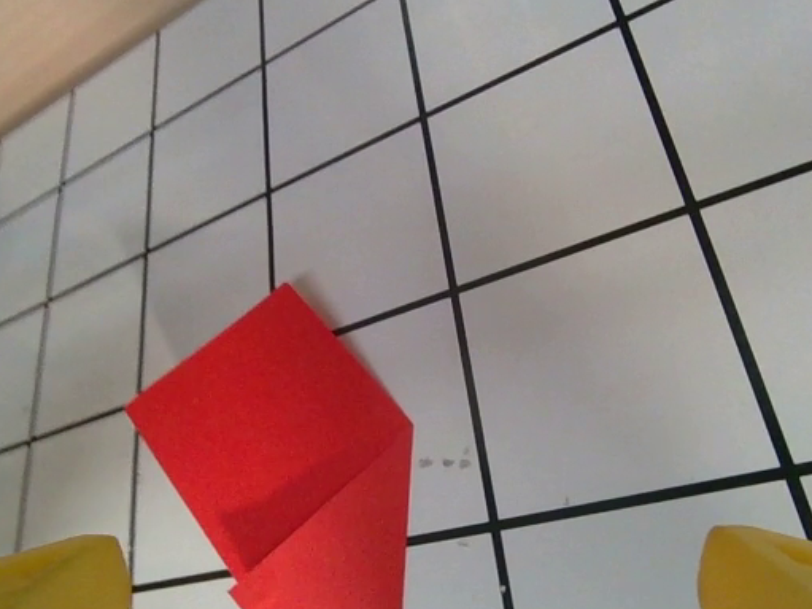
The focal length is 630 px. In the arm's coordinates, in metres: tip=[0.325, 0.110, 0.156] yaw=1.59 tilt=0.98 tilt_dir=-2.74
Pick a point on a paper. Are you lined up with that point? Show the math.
Paper: at (286, 441)
Going straight down, the gripper lands at: (620, 586)
Error right in the image ≈ -0.130 m
Error up in the image ≈ 0.064 m
Image right, in the arm's axes = (cos(yaw), sin(yaw)) = (cos(1.59), sin(1.59)) = (-0.019, 1.000)
Image up, in the arm's axes = (-sin(yaw), cos(yaw)) = (-1.000, -0.019)
Move = error right × image right + error up × image up = -0.130 × (-0.019, 1.000) + 0.064 × (-1.000, -0.019) = (-0.062, -0.131) m
New position = tip + move = (0.325, 0.110) + (-0.062, -0.131) = (0.263, -0.021) m
Distance to move = √((-0.062)² + (-0.131)²) = 0.145 m
Lined up (within 0.02 m)? 0.145 ≥ 0.02, so no
